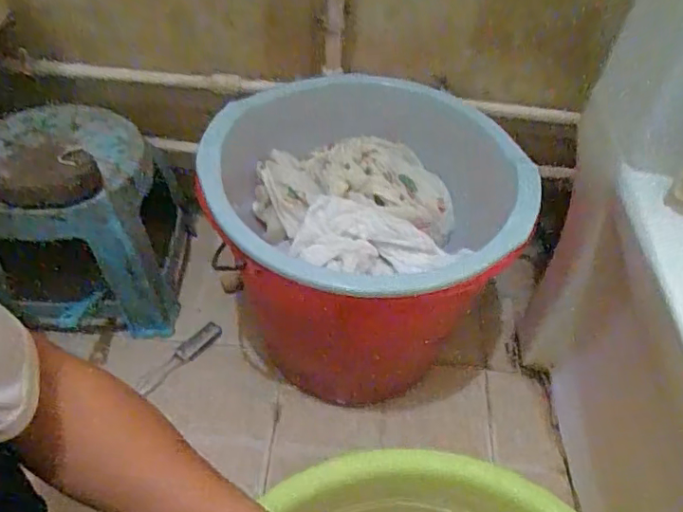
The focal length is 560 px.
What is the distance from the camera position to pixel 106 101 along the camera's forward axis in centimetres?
84.0

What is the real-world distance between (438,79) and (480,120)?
18.3 cm

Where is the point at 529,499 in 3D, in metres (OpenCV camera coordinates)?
(0.183, 0.236, 0.515)

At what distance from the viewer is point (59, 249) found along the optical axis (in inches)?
28.63

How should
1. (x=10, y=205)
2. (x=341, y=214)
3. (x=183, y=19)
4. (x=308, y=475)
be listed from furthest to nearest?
(x=183, y=19), (x=10, y=205), (x=341, y=214), (x=308, y=475)

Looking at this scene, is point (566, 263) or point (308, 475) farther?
point (566, 263)

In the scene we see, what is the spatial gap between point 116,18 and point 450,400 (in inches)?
28.27

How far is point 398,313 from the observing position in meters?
0.831

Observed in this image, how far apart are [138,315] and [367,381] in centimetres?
35.9

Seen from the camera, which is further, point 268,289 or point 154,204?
point 268,289

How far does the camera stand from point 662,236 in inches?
20.84

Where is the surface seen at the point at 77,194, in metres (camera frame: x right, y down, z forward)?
(-0.316, -0.072, 0.691)

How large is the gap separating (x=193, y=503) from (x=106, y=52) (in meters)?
0.700

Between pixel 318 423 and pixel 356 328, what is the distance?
0.160 m

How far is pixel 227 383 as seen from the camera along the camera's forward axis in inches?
31.32

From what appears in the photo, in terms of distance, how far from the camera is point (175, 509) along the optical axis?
41.2 cm

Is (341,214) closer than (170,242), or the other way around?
(341,214)

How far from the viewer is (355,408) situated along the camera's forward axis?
2.573ft

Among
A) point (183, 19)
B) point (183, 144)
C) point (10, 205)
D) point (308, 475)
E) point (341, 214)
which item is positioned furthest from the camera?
point (183, 144)

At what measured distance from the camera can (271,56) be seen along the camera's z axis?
31.74 inches

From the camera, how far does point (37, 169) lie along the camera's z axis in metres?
0.705

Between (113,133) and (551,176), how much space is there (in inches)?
25.31

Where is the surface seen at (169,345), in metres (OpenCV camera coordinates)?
(-0.254, 0.135, 0.832)
